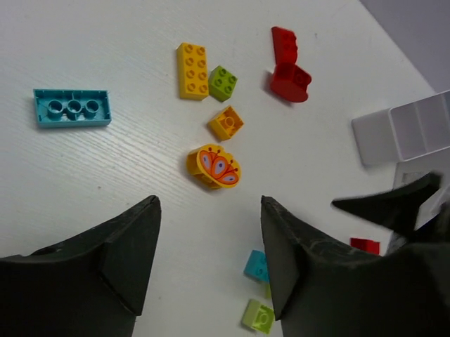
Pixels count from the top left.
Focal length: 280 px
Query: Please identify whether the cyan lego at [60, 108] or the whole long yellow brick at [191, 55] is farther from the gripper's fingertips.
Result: The whole long yellow brick
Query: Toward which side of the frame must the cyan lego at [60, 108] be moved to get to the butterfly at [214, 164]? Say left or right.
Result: Right
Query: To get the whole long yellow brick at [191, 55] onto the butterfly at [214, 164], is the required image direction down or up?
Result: Down
